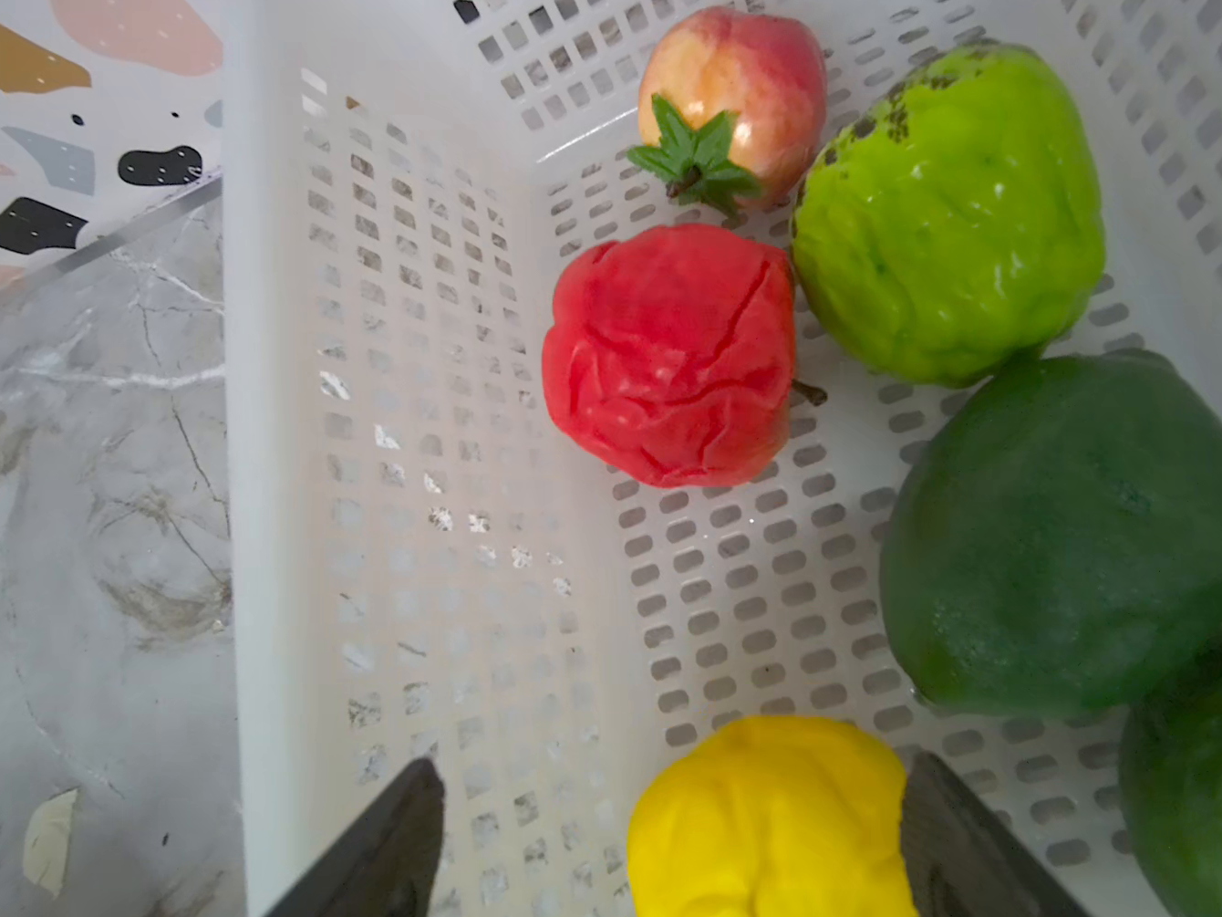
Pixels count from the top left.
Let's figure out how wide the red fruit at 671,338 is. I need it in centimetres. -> That'd be about 5.9 cm.
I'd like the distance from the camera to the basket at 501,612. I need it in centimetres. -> Estimated at 16.9 cm.
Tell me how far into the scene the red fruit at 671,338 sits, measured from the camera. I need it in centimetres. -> Somewhere near 13.4 cm.
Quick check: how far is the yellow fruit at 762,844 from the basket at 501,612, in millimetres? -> About 86 mm.
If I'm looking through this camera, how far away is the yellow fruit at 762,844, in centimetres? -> 12.2 cm, roughly.
